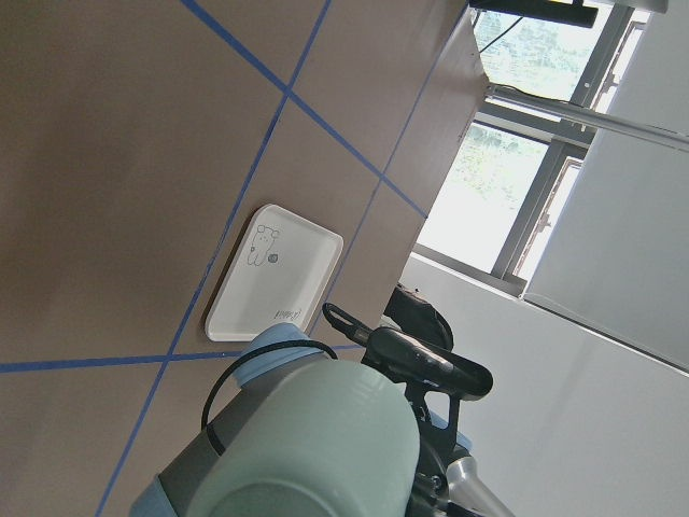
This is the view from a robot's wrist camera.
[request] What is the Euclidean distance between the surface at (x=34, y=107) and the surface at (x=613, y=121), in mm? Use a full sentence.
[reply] The segment joining the surface at (x=34, y=107) and the surface at (x=613, y=121) has a length of 1239 millimeters.
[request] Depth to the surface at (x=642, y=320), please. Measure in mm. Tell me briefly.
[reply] The surface at (x=642, y=320) is at a depth of 2179 millimeters.
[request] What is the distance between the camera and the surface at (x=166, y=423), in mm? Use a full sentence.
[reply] The range from the camera to the surface at (x=166, y=423) is 746 millimeters.
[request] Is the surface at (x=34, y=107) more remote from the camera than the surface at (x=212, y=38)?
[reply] no
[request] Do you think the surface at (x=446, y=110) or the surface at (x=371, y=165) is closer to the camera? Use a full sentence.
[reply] Weighing the surface at (x=446, y=110) against the surface at (x=371, y=165) for camera distance, the nearer is the surface at (x=371, y=165).
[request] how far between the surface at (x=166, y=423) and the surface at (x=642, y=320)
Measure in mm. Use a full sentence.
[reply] The Euclidean distance from the surface at (x=166, y=423) to the surface at (x=642, y=320) measures 2123 millimeters.
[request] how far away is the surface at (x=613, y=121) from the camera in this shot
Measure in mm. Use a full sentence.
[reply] In camera coordinates, the surface at (x=613, y=121) has a depth of 1220 millimeters.
